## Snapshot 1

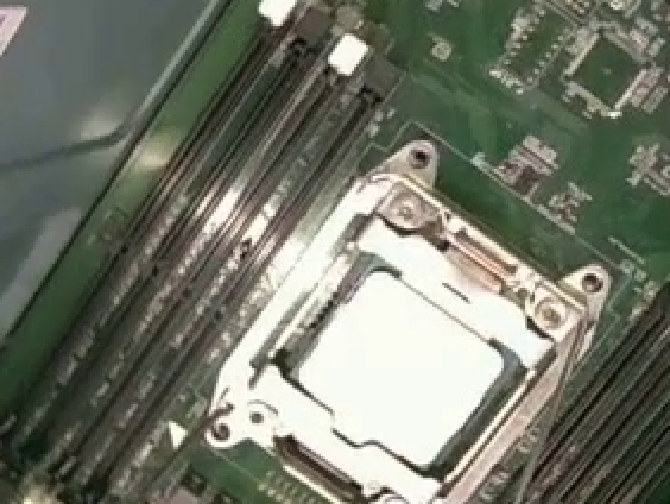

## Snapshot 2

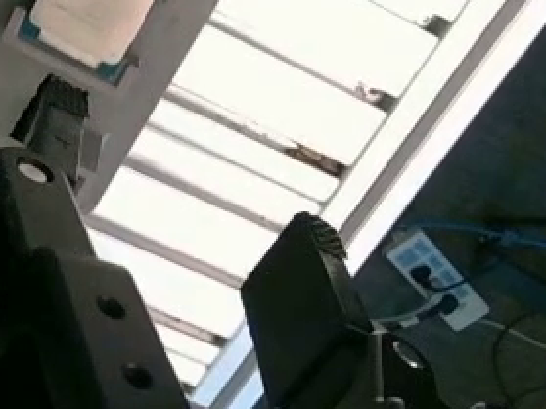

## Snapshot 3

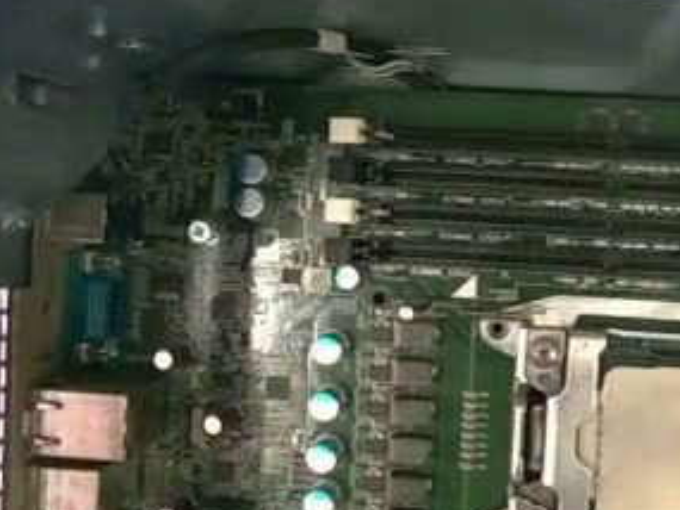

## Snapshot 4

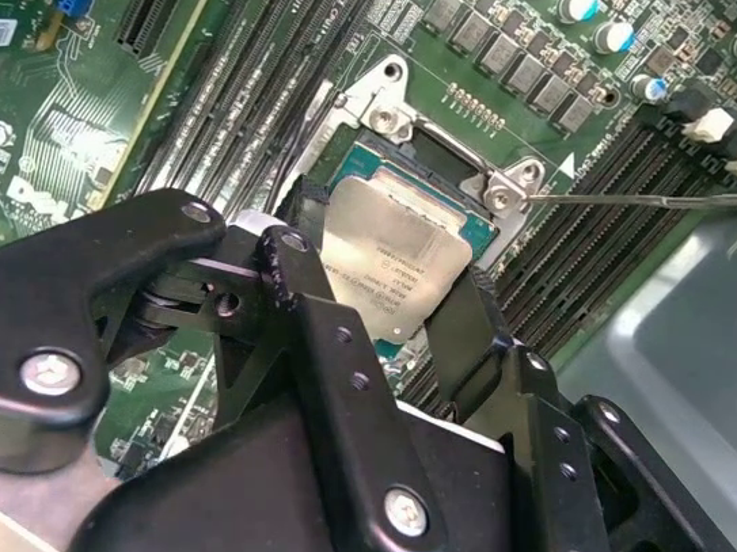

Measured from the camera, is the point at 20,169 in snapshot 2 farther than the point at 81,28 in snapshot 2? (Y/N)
N
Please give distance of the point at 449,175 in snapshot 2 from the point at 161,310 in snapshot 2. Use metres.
1.014 meters
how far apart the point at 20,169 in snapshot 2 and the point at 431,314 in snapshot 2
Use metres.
1.438 meters
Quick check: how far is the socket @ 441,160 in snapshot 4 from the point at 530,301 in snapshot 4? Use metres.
0.063 meters
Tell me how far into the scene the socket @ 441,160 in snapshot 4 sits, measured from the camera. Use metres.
0.176 meters
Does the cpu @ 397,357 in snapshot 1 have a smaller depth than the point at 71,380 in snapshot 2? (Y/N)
N
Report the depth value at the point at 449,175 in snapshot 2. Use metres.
1.365 meters
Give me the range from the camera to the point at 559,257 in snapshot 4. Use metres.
0.191 meters
